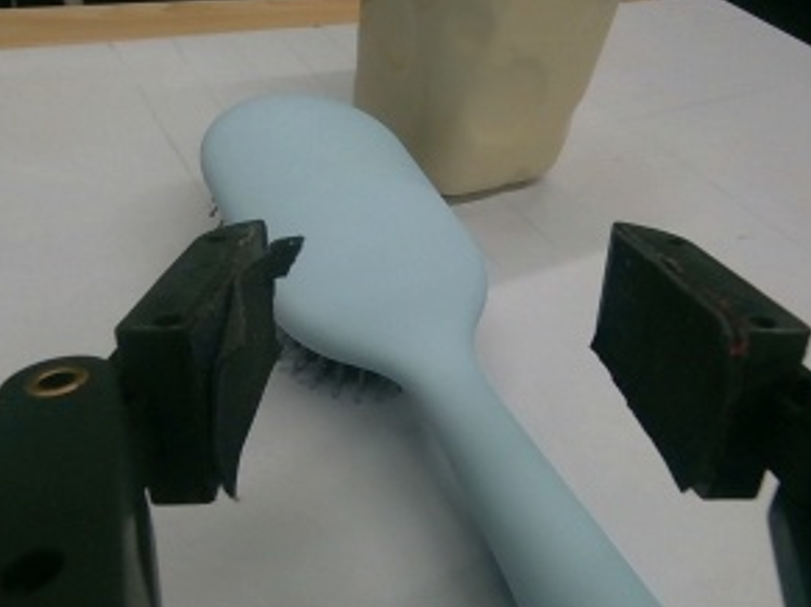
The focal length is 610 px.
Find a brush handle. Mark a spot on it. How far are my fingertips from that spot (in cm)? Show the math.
Where the fingertips would meet: at (434, 280), depth ≈ 10.8 cm
Brush handle: at (586, 600), depth ≈ 12.6 cm
Ahead = object depth - fingertip depth = 12.6 - 10.8 = 1.8 cm
Right of the fingertips ≈ 3.3 cm
Down from the fingertips ≈ 6.6 cm
Distance = sqrt(ahead^2 + right^2 + down^2) = sqrt(1.8^2 + 3.3^2 + 6.6^2) = 7.6 cm
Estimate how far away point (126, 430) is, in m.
0.07
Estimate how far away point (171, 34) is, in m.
0.37
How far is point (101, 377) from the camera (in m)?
0.07
